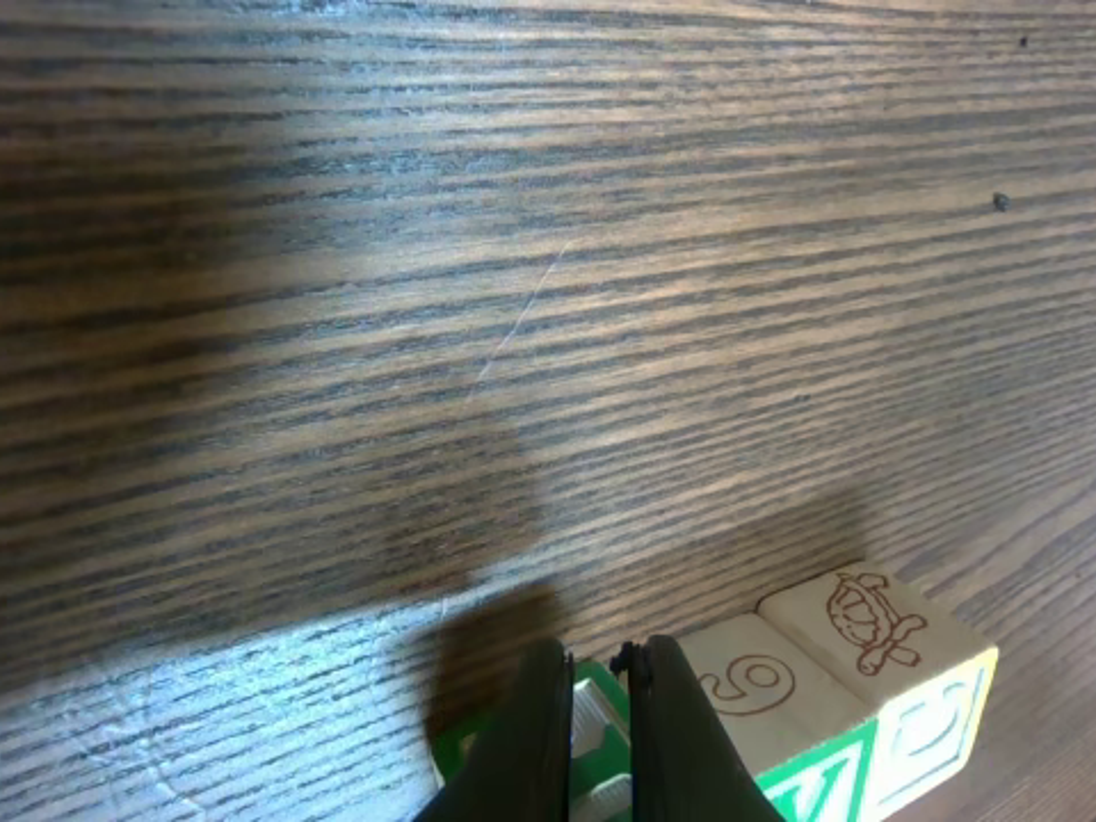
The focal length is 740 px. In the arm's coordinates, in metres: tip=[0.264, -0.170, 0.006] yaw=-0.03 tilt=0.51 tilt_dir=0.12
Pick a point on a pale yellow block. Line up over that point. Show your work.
Pale yellow block: pixel (903, 654)
Where the gripper would land: (525, 596)
Gap right in the image ~ 0.060 m
Gap up in the image ~ -0.017 m
Image right, in the arm's axes = (cos(yaw), sin(yaw)) = (cos(-0.03), sin(-0.03)) = (1.000, -0.030)
Image up, in the arm's axes = (-sin(yaw), cos(yaw)) = (0.030, 1.000)
Move = gap right * image right + gap up * image up = 0.060 * (1.000, -0.030) + (-0.017) * (0.030, 1.000) = (0.059, -0.019) m
New position = tip + move = (0.264, -0.170) + (0.059, -0.019) = (0.323, -0.189) m
Length of the move = sqrt(0.059**2 + (-0.019)**2) = 0.062 m
Lined up before the move (within 0.02 m)? 0.062 >= 0.02, so no
